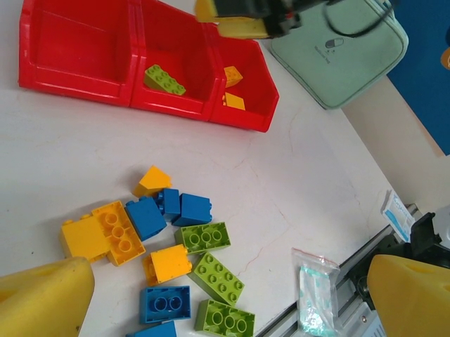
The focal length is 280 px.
1. Suppose the green brick seen at (x=218, y=319) and the blue brick seen at (x=148, y=220) swapped spots. In the image, which side of the green brick seen at (x=218, y=319) would the blue brick seen at (x=148, y=220) then be on: left or right?
right
2. Using pixel coordinates with the origin at the top-left corner, does the blue brick seen at (x=148, y=220) have a smaller x value than the green brick seen at (x=218, y=319)?
yes
